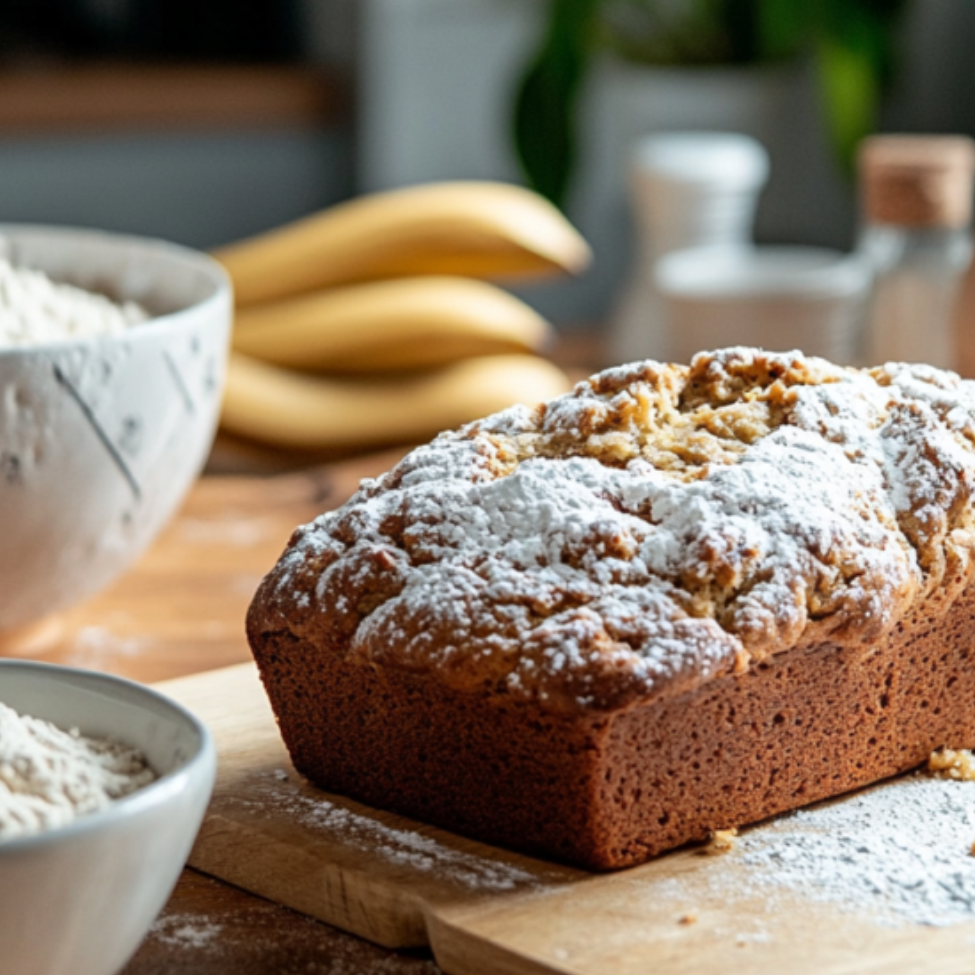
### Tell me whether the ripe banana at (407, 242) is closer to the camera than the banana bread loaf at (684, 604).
no

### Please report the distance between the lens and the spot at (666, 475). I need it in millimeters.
879 millimeters

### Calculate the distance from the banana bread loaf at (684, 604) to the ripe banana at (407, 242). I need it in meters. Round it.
0.43 meters

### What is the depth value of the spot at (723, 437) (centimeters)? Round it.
90 centimeters

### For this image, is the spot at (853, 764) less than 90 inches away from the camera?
yes

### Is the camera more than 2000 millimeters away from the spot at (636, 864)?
no

